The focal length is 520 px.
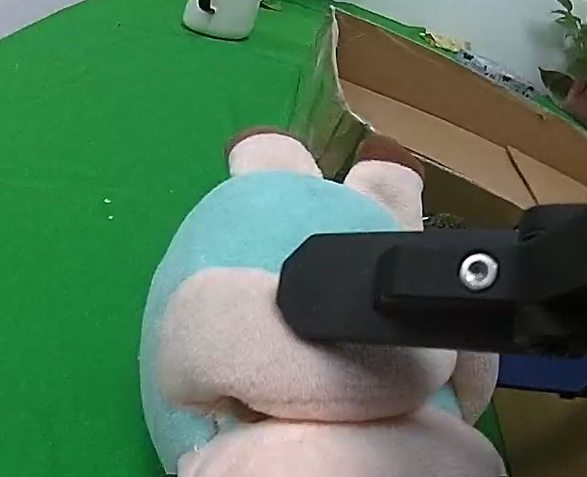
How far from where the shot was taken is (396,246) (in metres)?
0.077

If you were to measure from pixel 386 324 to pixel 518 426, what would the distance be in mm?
192

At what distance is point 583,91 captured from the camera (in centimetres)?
114.9

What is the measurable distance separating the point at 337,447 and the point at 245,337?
0.087ft

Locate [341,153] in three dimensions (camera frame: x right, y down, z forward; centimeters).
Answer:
(2.5, -4.6, 27.9)

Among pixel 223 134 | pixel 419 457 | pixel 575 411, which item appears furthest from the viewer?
pixel 223 134

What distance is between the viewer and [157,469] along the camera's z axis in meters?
0.174

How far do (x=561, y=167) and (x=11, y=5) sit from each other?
4.542ft

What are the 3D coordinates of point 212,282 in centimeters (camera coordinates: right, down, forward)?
(-1.6, 0.9, 10.4)

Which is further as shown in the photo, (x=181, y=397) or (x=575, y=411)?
(x=575, y=411)

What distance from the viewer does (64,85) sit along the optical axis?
1.313 feet

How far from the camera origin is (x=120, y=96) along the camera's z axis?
1.339 feet

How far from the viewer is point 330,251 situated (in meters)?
0.089

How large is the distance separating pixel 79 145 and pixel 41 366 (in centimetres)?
18.5

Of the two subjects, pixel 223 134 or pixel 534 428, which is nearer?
pixel 534 428

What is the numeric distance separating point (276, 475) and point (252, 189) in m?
0.067

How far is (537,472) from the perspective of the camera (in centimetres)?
20.2

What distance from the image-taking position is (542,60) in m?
1.262

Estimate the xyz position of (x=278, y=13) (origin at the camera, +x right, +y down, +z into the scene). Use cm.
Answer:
(-3.1, -39.7, 85.3)

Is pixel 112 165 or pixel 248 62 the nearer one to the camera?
pixel 112 165

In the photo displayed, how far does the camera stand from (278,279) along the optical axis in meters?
0.099

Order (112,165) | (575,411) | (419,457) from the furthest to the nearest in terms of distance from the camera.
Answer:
1. (112,165)
2. (575,411)
3. (419,457)

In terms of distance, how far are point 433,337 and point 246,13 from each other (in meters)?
0.607
